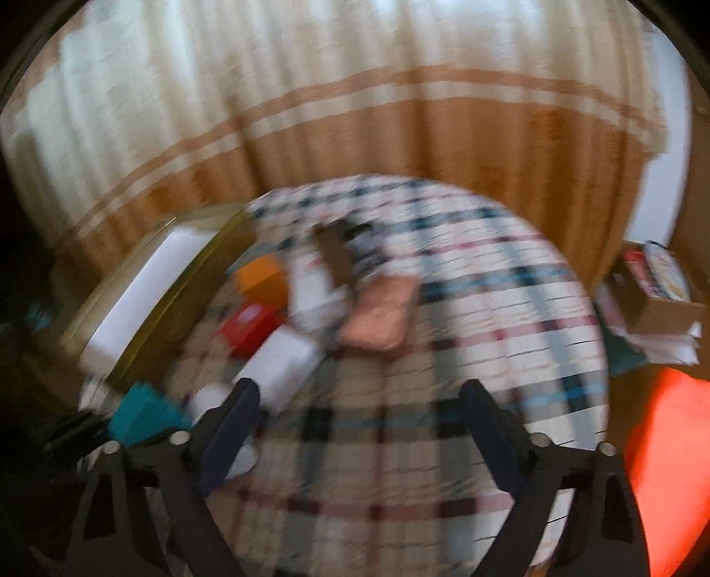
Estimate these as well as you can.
[INFO] the spot at (x=510, y=465) camera distance: 6 cm
[INFO] the spot at (x=251, y=451) observed depth: 14 cm
[INFO] depth excess of the spot at (x=186, y=104) over the spot at (x=317, y=328): 19 cm
[INFO] nearer to lens (the spot at (x=587, y=334) / the spot at (x=361, y=258)): The spot at (x=587, y=334)
[INFO] the spot at (x=511, y=262) depth: 22 cm
